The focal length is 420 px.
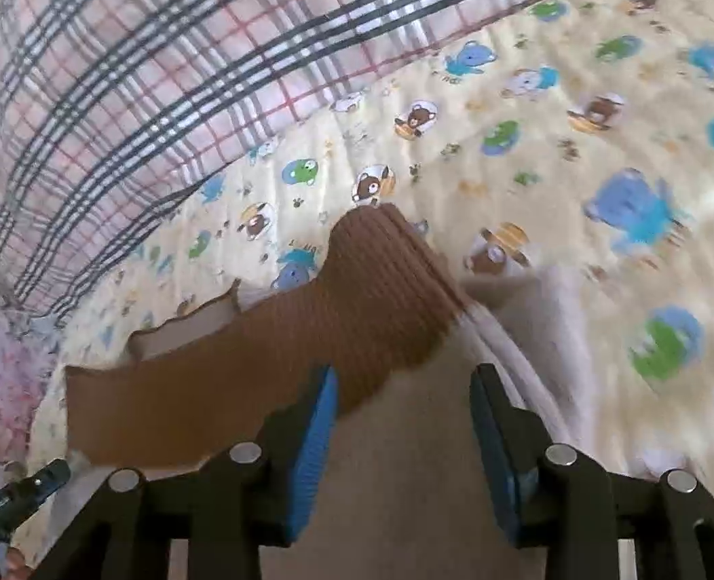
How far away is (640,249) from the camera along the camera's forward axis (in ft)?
0.418

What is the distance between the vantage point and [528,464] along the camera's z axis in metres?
0.075

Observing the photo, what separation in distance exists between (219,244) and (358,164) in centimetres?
12.4

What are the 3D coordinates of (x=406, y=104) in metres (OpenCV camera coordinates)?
(0.032, -0.125, 0.262)

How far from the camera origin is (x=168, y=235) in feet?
1.228

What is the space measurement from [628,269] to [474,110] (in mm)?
142

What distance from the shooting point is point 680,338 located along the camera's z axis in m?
0.107

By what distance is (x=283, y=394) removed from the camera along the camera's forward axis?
7.79 inches

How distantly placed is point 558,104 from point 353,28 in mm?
169

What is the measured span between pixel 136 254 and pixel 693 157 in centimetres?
48.4

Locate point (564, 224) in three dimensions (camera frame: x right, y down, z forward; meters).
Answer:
(0.084, -0.026, 0.153)

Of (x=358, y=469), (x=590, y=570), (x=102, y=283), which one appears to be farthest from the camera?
(x=102, y=283)

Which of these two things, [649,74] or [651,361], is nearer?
[651,361]

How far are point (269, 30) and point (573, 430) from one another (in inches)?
12.71

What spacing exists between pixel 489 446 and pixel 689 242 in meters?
0.106

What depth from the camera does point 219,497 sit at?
6.9 centimetres

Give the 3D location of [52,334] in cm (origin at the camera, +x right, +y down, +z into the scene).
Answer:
(-52.3, 8.1, 57.2)

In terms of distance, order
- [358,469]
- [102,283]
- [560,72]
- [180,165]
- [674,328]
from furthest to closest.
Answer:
[102,283]
[180,165]
[560,72]
[358,469]
[674,328]

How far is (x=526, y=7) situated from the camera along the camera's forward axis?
0.752 ft

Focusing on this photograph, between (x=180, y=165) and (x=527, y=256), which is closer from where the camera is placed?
(x=527, y=256)

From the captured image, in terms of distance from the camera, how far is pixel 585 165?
0.157 m

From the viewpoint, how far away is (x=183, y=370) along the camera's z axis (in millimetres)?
262

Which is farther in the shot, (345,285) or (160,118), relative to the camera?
(160,118)
